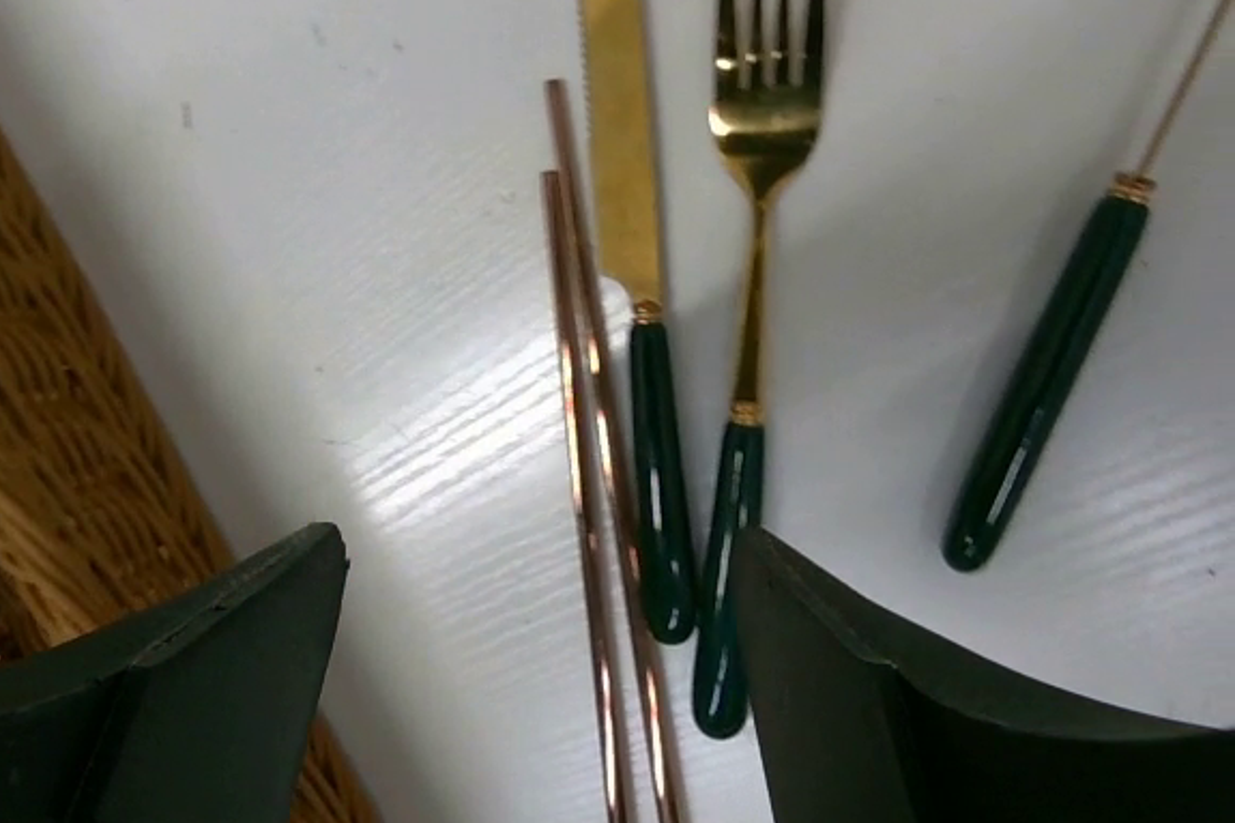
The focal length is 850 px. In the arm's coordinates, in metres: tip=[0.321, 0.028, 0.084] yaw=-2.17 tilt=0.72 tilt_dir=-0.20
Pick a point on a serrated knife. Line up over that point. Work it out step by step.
Serrated knife: at (658, 491)
Where the gripper would land: (629, 462)
Offset right in the picture ≈ 0.008 m
Offset up in the picture ≈ -0.007 m
Picture right, in the arm's axes = (cos(yaw), sin(yaw)) = (cos(-2.17), sin(-2.17)) = (-0.564, -0.826)
Picture up, in the arm's axes = (-sin(yaw), cos(yaw)) = (0.826, -0.564)
Move = offset right · picture right + offset up · picture up = 0.008 · (-0.564, -0.826) + (-0.007) · (0.826, -0.564) = (-0.010, -0.003) m
Target = tip + move = (0.321, 0.028) + (-0.010, -0.003) = (0.311, 0.025) m
Distance to move = √((-0.010)² + (-0.003)²) = 0.010 m
Lined up already (within 0.02 m)? 0.010 < 0.02, so yes
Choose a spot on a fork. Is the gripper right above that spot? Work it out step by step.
Fork: at (761, 59)
Where the gripper would land: (629, 462)
Offset right in the picture ≈ 0.028 m
Offset up in the picture ≈ 0.093 m
Picture right, in the arm's axes = (cos(yaw), sin(yaw)) = (cos(-2.17), sin(-2.17)) = (-0.564, -0.826)
Picture up, in the arm's axes = (-sin(yaw), cos(yaw)) = (0.826, -0.564)
Move = offset right · picture right + offset up · picture up = 0.028 · (-0.564, -0.826) + 0.093 · (0.826, -0.564) = (0.061, -0.076) m
Target = tip + move = (0.321, 0.028) + (0.061, -0.076) = (0.382, -0.048) m
Distance to move = √(0.061² + (-0.076)²) = 0.097 m
Lined up (within 0.02 m)? 0.097 ≥ 0.02, so no
